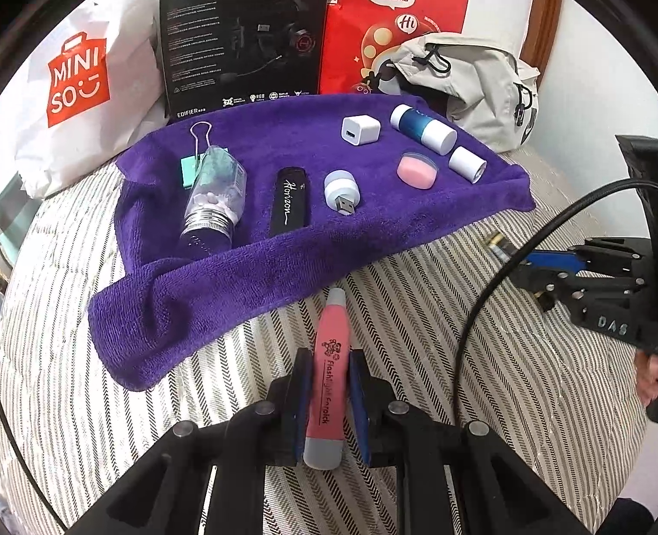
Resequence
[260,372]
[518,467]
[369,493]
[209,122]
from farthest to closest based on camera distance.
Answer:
1. [209,122]
2. [260,372]
3. [369,493]
4. [518,467]

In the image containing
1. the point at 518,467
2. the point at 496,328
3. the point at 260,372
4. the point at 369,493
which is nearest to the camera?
the point at 518,467

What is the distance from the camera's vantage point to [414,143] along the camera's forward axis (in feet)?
0.900

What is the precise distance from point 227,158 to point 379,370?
0.167 meters

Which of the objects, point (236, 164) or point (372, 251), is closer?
point (372, 251)

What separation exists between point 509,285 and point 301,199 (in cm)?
16.6

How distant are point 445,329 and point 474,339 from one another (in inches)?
0.83

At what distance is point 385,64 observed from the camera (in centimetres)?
29.1

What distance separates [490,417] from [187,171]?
27.0cm

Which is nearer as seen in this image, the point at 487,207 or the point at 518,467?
the point at 518,467

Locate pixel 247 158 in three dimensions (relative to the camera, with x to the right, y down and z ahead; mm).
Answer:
(-74, -102, 221)

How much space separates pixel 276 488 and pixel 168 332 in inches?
3.42

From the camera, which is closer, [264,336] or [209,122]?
[264,336]

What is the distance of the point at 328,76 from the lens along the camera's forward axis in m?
0.305

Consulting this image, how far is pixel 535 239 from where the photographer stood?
0.188 meters

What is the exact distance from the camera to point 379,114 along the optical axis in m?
0.299

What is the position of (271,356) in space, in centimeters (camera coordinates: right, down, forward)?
(-2.9, 4.4, 12.4)

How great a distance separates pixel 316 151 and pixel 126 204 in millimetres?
171

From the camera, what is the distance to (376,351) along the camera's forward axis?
0.428ft

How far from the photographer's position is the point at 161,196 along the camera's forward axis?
0.151 m

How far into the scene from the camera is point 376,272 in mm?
161

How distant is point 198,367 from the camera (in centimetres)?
11.5

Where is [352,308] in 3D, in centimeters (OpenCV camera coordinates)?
(1.3, 2.2, 14.5)
